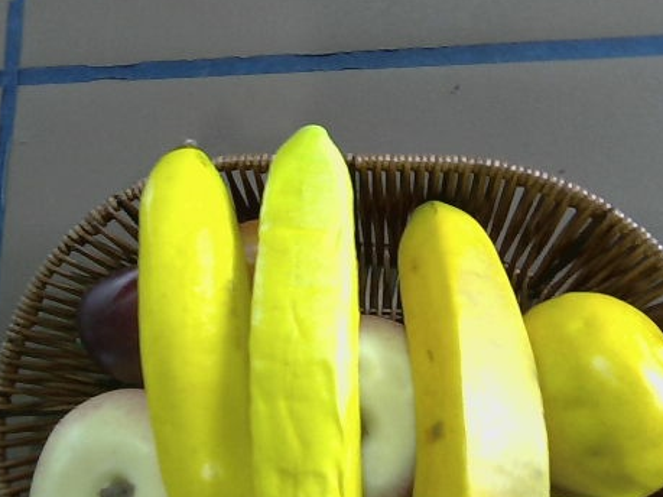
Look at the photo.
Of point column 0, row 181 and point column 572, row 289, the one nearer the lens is point column 572, row 289.
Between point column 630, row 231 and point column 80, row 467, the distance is 23.3 cm.
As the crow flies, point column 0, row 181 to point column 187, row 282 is 19.2 cm.
